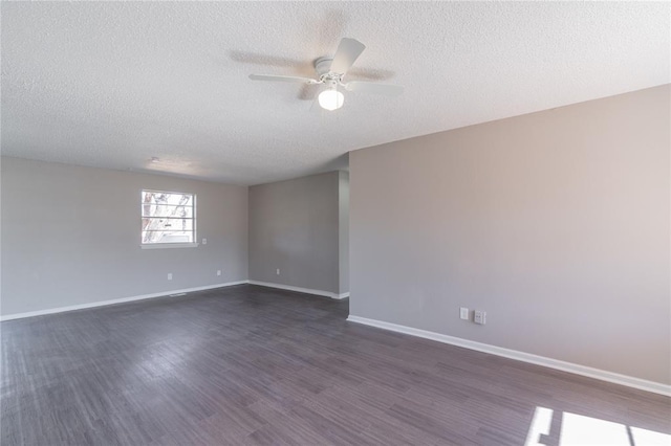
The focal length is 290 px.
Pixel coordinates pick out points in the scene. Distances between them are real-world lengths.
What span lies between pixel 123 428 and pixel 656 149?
4.45 m

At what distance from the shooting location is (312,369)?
2740 millimetres

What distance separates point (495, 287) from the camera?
3.05 m

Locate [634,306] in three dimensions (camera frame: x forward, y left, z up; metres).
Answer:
(2.42, -2.47, -0.69)

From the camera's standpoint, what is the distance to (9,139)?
11.7ft

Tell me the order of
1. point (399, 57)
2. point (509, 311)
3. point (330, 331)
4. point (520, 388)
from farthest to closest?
point (330, 331)
point (509, 311)
point (520, 388)
point (399, 57)

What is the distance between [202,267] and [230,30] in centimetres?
590

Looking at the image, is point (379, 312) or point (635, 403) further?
point (379, 312)

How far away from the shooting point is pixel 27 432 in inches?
73.9

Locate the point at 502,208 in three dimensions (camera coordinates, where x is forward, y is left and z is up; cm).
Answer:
(303, -173, 15)

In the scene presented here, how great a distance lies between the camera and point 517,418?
2.01 m

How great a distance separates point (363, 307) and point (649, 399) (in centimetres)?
273

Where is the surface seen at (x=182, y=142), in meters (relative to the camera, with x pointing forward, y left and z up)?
(3.80, 1.98, 1.04)

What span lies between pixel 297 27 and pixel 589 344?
3.42 meters

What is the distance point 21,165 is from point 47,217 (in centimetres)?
84

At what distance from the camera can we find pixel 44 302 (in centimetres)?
464

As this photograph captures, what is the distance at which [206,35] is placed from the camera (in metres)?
1.73

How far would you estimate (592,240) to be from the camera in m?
2.59

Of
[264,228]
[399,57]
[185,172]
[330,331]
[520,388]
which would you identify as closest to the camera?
[399,57]

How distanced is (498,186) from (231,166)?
4.20 metres

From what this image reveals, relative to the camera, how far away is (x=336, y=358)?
296 centimetres

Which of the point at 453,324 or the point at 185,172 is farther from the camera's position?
the point at 185,172

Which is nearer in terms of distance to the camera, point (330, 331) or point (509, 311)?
point (509, 311)
